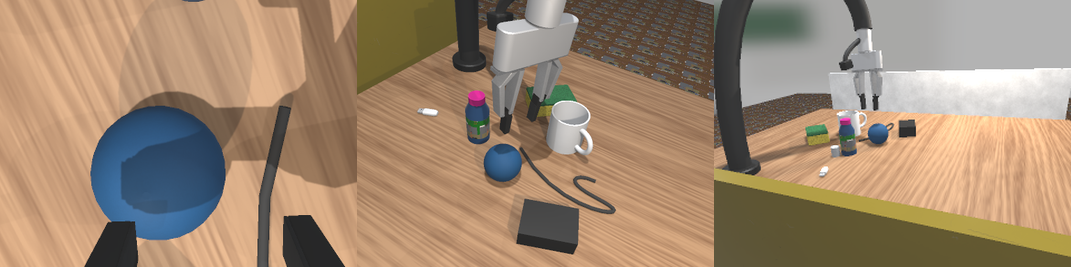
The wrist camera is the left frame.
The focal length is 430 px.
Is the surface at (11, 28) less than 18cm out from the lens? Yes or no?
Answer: no
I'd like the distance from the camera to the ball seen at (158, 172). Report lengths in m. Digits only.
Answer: 0.181
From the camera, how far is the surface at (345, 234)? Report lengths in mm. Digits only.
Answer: 244
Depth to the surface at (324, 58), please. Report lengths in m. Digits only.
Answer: 0.225
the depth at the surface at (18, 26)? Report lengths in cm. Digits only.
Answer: 24.1
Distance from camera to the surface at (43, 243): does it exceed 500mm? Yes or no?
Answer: no
